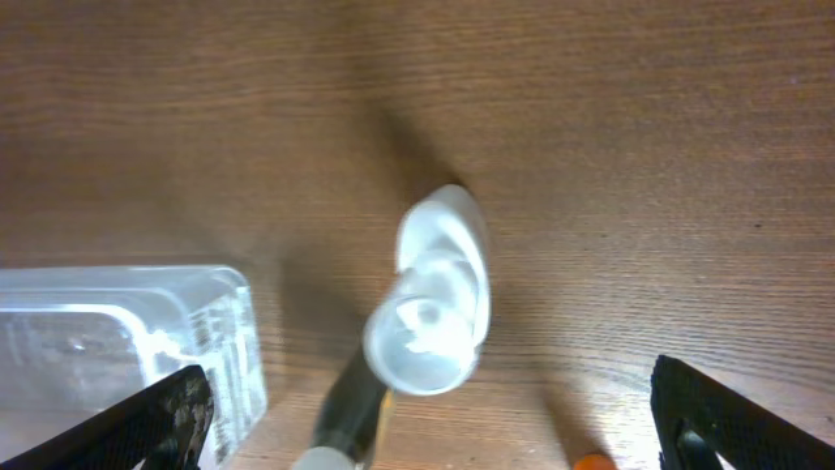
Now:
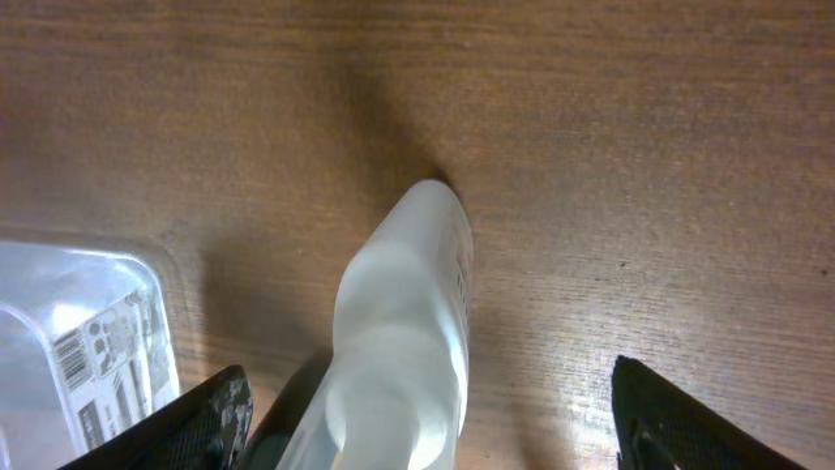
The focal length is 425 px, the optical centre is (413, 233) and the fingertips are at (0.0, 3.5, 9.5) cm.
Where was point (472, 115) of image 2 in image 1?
[476, 136]
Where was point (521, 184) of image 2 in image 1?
[518, 183]
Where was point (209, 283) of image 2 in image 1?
[285, 285]
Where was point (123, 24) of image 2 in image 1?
[225, 99]
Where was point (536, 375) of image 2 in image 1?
[549, 334]
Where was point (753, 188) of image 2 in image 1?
[690, 167]
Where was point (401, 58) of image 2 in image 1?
[421, 101]
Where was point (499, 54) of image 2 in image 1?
[491, 91]
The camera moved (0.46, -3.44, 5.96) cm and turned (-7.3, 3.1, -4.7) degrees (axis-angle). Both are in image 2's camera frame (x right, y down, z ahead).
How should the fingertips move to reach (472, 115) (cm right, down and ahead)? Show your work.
Match in image 1: (476, 136)
Lens distortion: small
Corrected for the turn = (476, 136) rotated by (7.3, -3.1, 4.7) degrees = (465, 83)
Shift in y = 83 - 115 = -32 px
Pixels from centre = 83 - 233 = -150 px
Depth = (focal length * move down - pixels from centre * move ahead) / shift = (425 * (-3.44) - (-150) * 5.96) / (-32) = (-1462 - (-894)) / (-32) = -568 / (-32) = 17.8 cm
Right of the camera = (x - centre x) * depth / focal length = (472 - 413) * 17.8 / 425 = 2.5 cm
Down from the camera = (y - centre y) * depth / focal length = (115 - 233) * 17.8 / 425 = -4.9 cm
Offset = (right, down, depth) - fingertips = (2.5, -4.9, 17.8) - (0.0, 3.5, 9.5) = (2.5, -8.4, 8.3) cm
Between the fingers? no
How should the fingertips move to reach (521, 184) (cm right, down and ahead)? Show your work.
Match in image 1: (518, 183)
Lens distortion: small
Corrected for the turn = (518, 183) rotated by (7.3, -3.1, 4.7) degrees = (502, 136)
Shift in y = 136 - 184 = -48 px
Pixels from centre = 136 - 233 = -97 px
Depth = (focal length * move down - pixels from centre * move ahead) / shift = (425 * (-3.44) - (-97) * 5.96) / (-48) = (-1462 - (-578.12)) / (-48) = -883.88 / (-48) = 18.4 cm
Right of the camera = (x - centre x) * depth / focal length = (521 - 413) * 18.4 / 425 = 4.7 cm
Down from the camera = (y - centre y) * depth / focal length = (184 - 233) * 18.4 / 425 = -2.1 cm
Offset = (right, down, depth) - fingertips = (4.7, -2.1, 18.4) - (0.0, 3.5, 9.5) = (4.7, -5.6, 8.9) cm
Between the fingers? no
